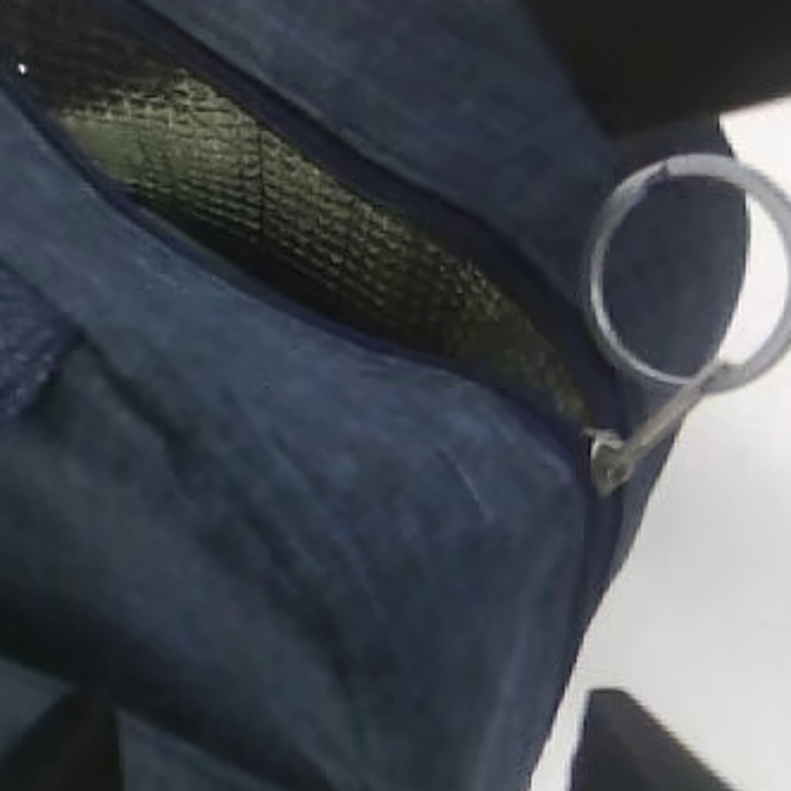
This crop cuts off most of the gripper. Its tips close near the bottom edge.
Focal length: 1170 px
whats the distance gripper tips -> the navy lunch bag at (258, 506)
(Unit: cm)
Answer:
3.0
